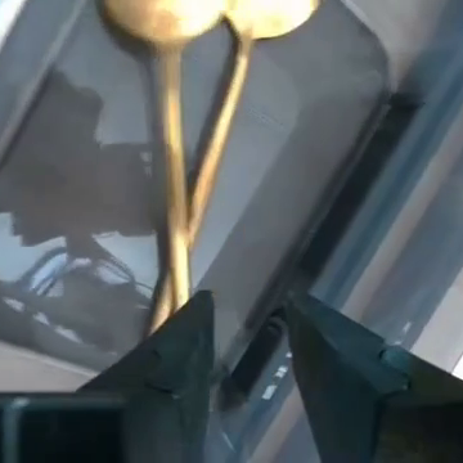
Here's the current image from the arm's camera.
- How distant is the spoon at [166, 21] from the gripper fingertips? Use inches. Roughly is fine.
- 4 in
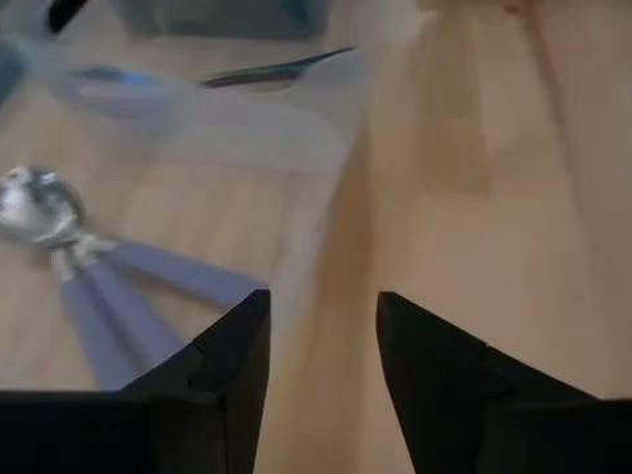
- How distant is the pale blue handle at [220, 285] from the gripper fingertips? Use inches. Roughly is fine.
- 4 in
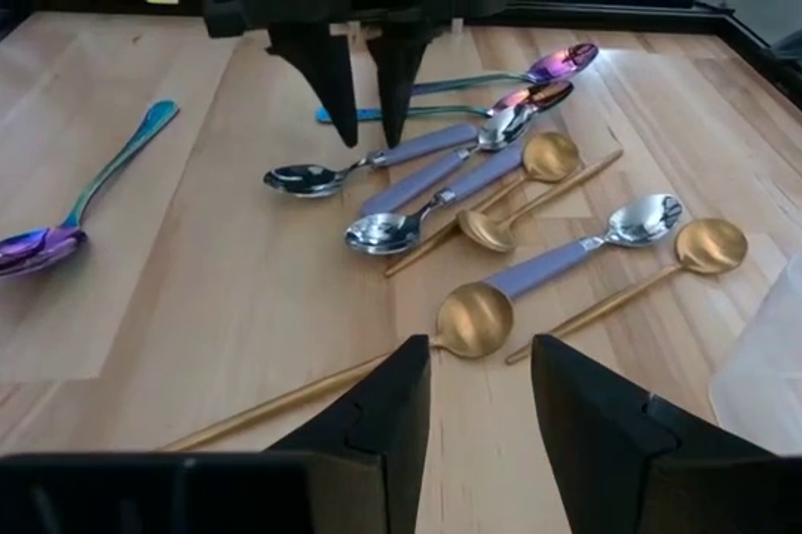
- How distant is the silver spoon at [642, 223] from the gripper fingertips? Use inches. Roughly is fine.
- 9 in
